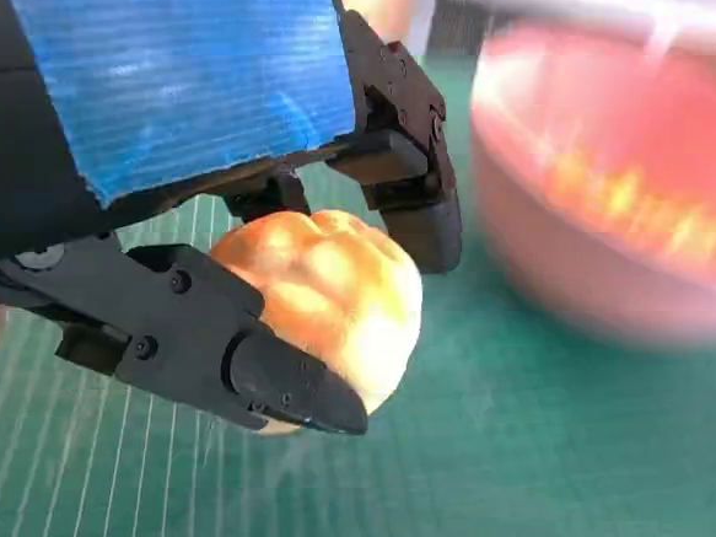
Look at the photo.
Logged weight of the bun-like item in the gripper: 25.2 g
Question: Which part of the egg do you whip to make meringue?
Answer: the whites

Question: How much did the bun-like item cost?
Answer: can't tell from the photo

Question: Along the viewing direction, how far away is point (23,406), in cm? Round it.
Answer: 19

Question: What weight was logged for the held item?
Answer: 25.2 g

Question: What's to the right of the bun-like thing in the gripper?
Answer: a pink bowl

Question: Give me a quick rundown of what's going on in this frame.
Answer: A black gripper with a shiny blue patch on it is holding a round, ridged, bread-like item, golden brown on top and paler at the side. A blurry pink bowl sits to the right. Everything is over a green surface with light lines on the left.

Question: From where this photo was taken, how far away is point (109,60), in cm? Round it.
Answer: 5

Question: How do the bread seen at (326,296) and point (30,358) compare, which is closer to the camera?
Answer: bread seen at (326,296)

